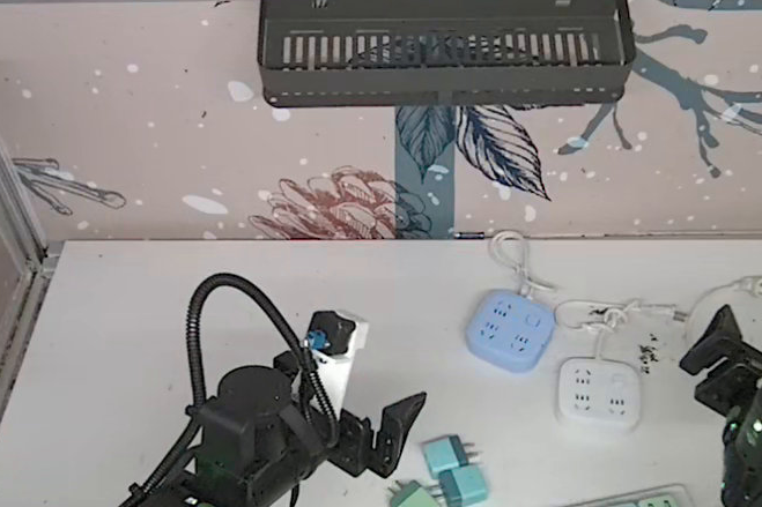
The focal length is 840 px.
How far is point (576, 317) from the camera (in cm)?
114.3
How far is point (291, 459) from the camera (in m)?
0.698
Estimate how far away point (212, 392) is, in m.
0.629
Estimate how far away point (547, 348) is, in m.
1.090
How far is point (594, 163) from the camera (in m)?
1.178
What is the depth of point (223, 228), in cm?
126.3
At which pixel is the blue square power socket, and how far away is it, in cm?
(505, 328), 108.9 cm
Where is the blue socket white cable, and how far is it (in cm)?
(524, 281), 116.5 cm
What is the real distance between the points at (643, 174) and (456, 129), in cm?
27.9
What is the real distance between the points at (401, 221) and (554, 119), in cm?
26.8
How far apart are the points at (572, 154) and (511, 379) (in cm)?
33.8
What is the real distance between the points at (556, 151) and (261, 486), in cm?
70.8
